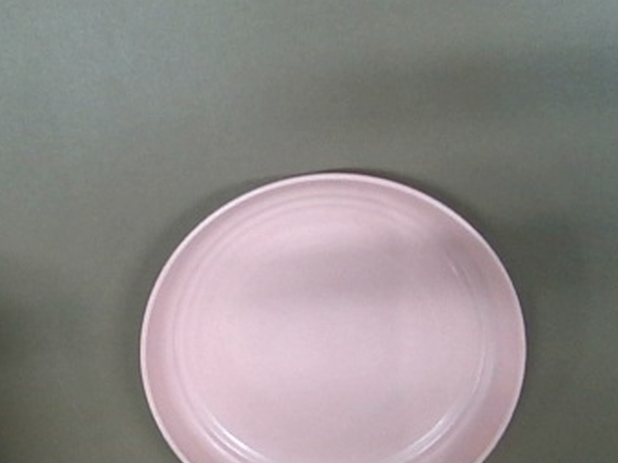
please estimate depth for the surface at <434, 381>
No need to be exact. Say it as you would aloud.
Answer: thirty-nine centimetres
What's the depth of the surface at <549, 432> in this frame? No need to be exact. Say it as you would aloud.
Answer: forty-one centimetres
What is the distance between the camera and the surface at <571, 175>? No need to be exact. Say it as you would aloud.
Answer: thirty-seven centimetres
